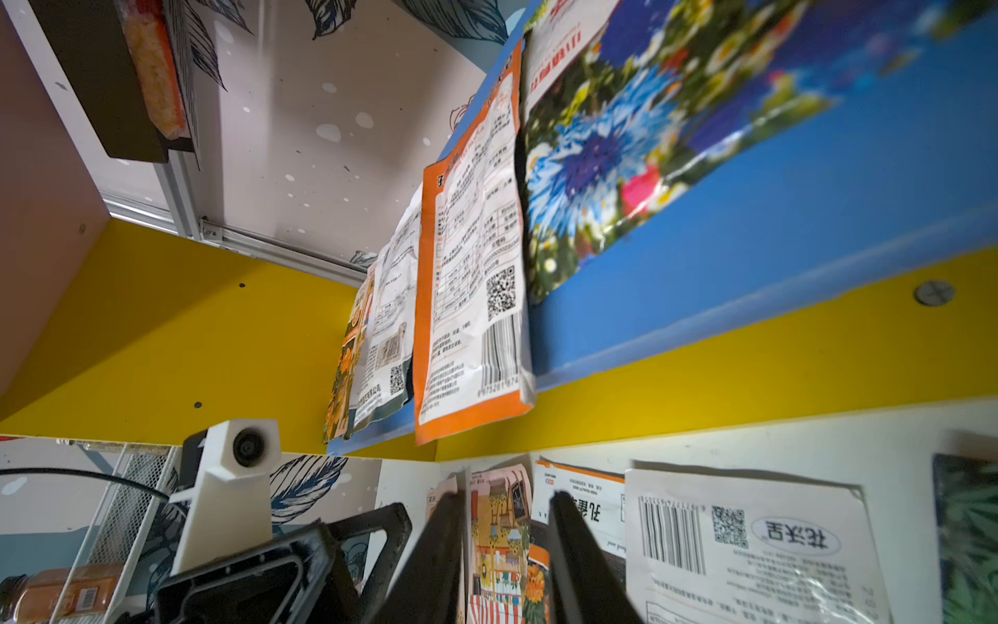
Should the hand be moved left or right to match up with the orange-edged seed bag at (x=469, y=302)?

left

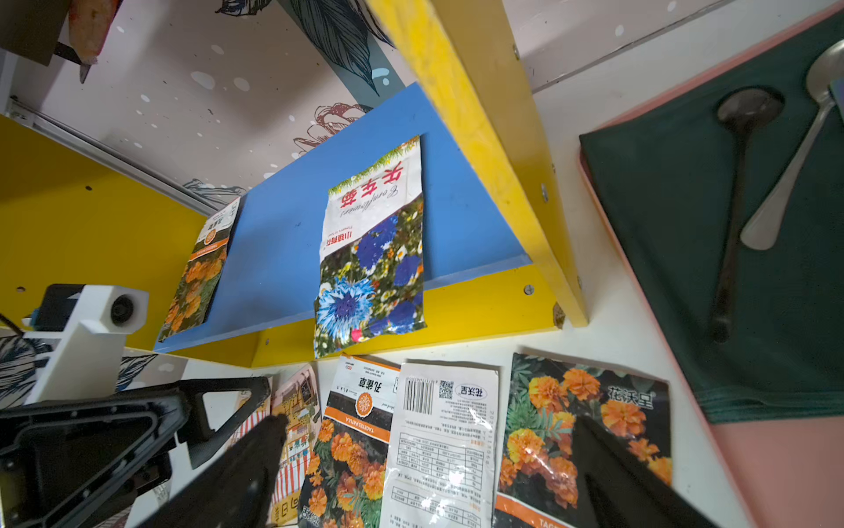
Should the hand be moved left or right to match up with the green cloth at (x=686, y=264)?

right

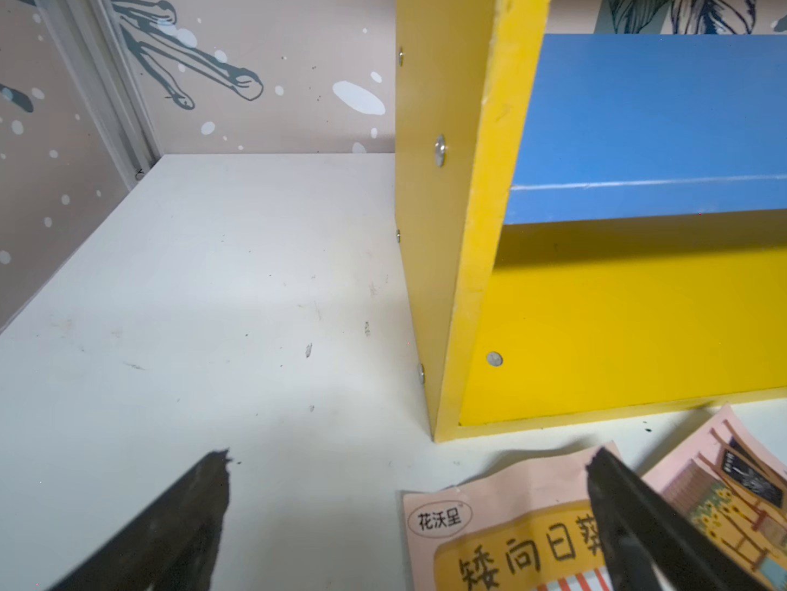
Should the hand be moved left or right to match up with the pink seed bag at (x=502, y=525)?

right

